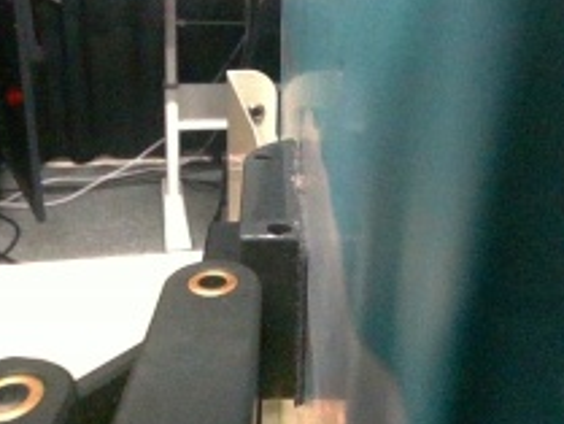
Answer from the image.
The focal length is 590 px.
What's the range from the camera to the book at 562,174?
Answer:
I'd estimate 1.6 inches.
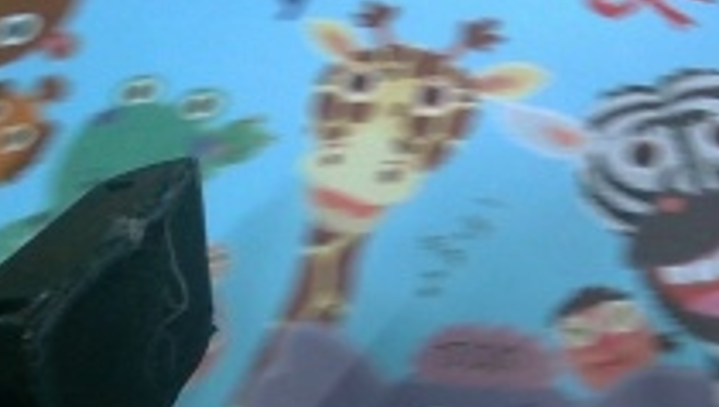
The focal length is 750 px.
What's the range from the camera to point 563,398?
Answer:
I'd estimate 5.1 inches.
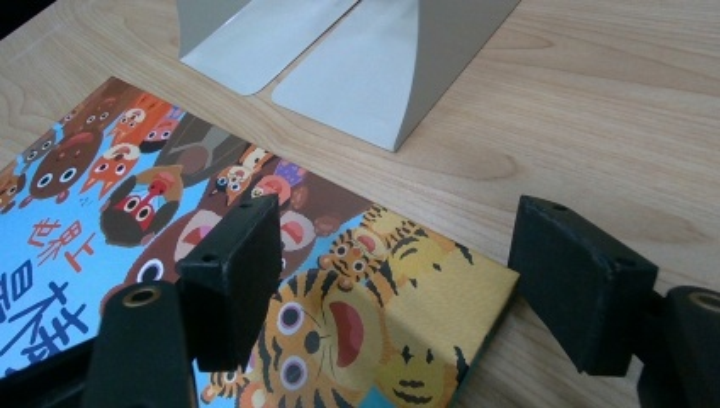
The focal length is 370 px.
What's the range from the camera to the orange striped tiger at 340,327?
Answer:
I'd estimate 4.2 inches.
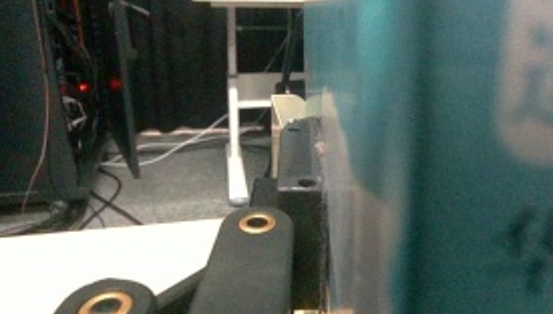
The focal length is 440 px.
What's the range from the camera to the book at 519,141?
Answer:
I'd estimate 1.6 inches.
